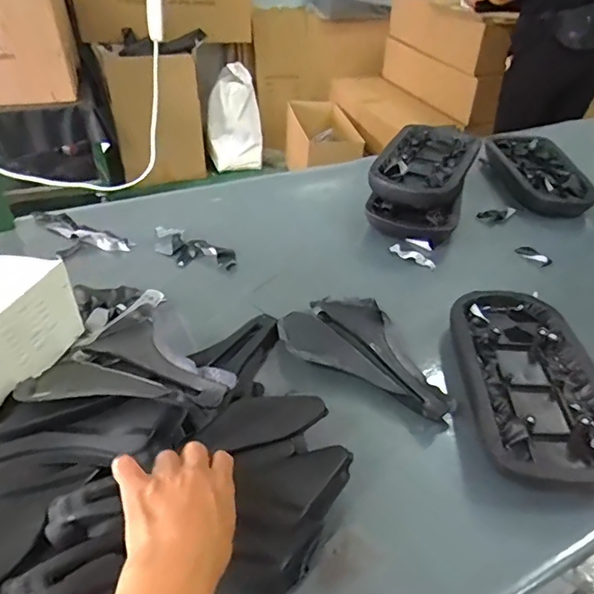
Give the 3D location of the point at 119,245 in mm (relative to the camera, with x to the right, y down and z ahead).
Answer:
(-269, -78, 798)

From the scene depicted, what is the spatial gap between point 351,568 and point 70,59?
2.48m

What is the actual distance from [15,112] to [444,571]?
2.75m

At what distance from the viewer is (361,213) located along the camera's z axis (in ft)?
2.76

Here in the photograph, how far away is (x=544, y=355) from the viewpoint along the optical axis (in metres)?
0.60

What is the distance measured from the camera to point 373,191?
83.8 centimetres

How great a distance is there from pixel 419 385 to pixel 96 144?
2.36 meters

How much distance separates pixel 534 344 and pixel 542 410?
0.11m

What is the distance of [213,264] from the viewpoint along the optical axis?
0.77 metres

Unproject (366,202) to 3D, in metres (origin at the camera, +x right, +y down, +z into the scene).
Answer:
(0.114, -0.153, 0.837)

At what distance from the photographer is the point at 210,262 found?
2.534ft

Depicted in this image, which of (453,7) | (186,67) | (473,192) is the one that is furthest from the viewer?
(186,67)

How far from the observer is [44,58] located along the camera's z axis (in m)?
2.28

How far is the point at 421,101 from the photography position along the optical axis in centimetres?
262.2

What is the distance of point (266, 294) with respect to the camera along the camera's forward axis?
975 mm

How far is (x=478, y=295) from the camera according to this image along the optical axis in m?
0.67

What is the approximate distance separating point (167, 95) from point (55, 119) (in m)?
0.55

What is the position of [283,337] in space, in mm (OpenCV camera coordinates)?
(-16, 50, 628)

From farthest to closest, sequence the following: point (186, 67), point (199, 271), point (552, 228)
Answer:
point (186, 67), point (552, 228), point (199, 271)

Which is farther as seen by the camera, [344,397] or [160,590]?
[344,397]

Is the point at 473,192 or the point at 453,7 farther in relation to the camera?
the point at 453,7

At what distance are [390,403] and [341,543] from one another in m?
0.17
